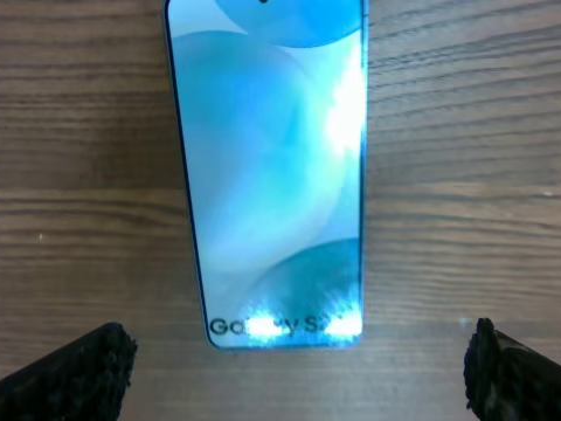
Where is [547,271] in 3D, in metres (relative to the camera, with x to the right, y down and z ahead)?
(0.132, 0.030, 0.178)

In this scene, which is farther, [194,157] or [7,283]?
[7,283]

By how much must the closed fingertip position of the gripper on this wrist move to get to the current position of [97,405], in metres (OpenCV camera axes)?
(-0.045, 0.009, -0.009)

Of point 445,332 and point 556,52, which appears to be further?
point 445,332

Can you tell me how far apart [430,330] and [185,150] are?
14.9cm

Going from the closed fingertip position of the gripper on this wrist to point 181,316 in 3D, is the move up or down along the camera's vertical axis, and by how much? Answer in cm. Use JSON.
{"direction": "down", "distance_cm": 2.0}

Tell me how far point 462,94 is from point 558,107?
43 mm

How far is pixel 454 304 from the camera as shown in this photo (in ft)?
0.610

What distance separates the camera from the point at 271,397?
0.209 m

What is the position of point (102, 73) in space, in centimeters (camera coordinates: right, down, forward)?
(-7.4, -5.7, 16.2)

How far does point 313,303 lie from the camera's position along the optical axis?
17.8 centimetres

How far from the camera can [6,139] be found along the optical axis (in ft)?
0.566

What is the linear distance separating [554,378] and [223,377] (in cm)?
17.3

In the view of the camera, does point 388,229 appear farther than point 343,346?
No

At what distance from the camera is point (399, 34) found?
0.150 meters

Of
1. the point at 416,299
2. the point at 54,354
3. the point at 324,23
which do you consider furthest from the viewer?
the point at 416,299

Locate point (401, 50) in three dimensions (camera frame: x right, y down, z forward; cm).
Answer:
(5.0, -6.5, 15.2)

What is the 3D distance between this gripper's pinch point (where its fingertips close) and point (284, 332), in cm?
9.2

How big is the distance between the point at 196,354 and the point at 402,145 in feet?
0.487

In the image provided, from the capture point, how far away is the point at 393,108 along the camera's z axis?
15.9 cm

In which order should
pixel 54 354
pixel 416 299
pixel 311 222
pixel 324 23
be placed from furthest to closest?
pixel 416 299 → pixel 311 222 → pixel 324 23 → pixel 54 354

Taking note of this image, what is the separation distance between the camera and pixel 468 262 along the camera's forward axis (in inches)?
7.03

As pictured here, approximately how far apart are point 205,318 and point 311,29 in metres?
0.136

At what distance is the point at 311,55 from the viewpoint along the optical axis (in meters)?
0.145

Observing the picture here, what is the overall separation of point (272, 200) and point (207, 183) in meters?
0.029

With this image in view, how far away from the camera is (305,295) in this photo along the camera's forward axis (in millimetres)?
177

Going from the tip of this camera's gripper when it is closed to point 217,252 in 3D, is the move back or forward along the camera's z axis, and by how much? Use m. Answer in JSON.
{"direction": "forward", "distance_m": 0.078}
